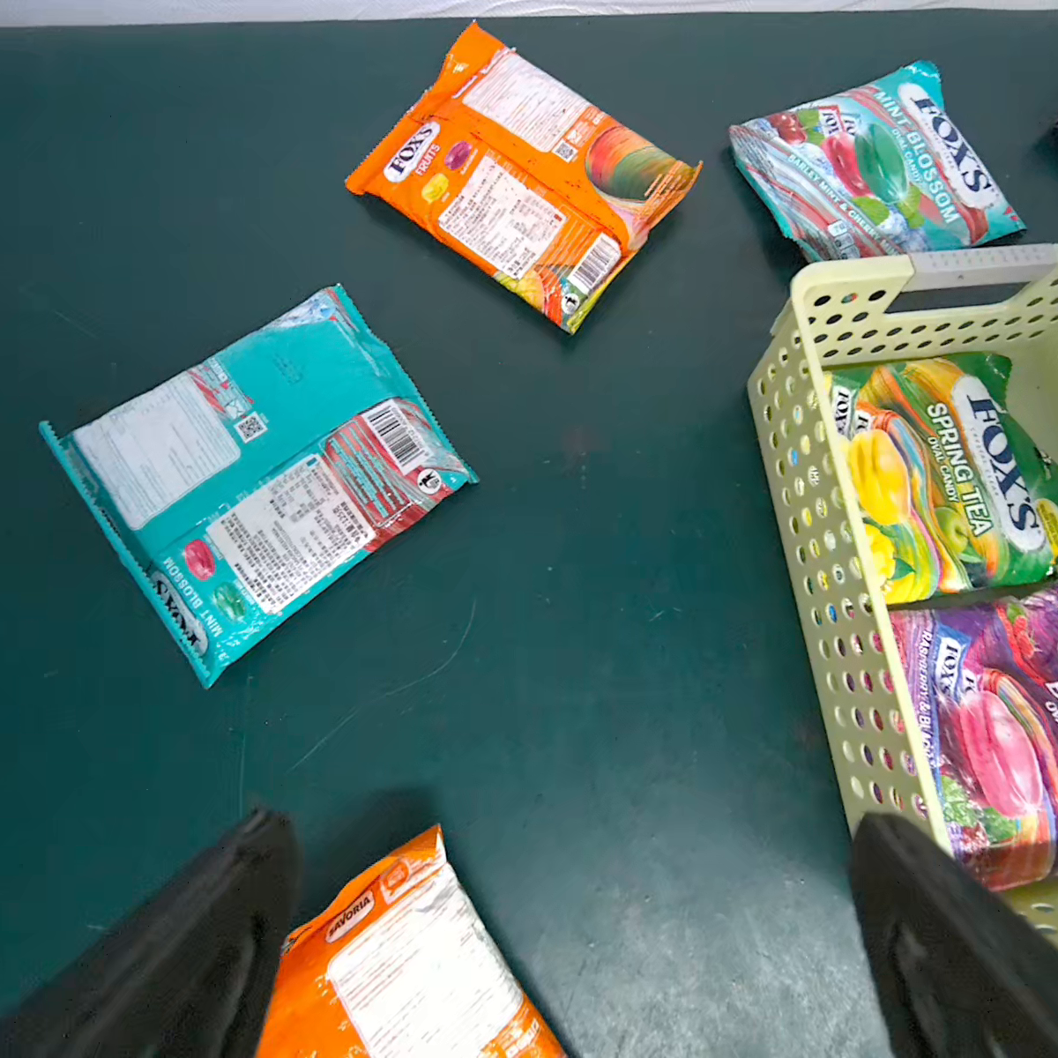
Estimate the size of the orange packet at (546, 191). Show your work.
Physical size ~ 16.7 cm
Edges: (413, 105), (637, 251)
Size in pixels = sqrt((637 - 413)**2 + (251 - 105)**2) = 267 px
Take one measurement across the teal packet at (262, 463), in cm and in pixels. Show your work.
Physical size ~ 12.4 cm
Edges: (197, 365), (338, 577)
Size in pixels = sqrt((338 - 197)**2 + (577 - 365)**2) = 255 px
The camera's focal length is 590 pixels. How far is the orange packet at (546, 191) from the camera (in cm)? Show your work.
Depth = focal length * physical size / size in pixels = 590 * 16.7 / 267 = 36.9 cm
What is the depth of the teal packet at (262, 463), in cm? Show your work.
Depth = focal length * physical size / size in pixels = 590 * 12.4 / 255 = 28.7 cm
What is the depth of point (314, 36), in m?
0.38
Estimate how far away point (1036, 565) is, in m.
0.31
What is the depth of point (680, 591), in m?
0.31
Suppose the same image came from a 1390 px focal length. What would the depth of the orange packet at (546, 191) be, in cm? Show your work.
Depth = focal length * physical size / size in pixels = 1390 * 16.7 / 267 = 86.9 cm
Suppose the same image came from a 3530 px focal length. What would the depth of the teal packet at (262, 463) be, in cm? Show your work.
Depth = focal length * physical size / size in pixels = 3530 * 12.4 / 255 = 171.7 cm
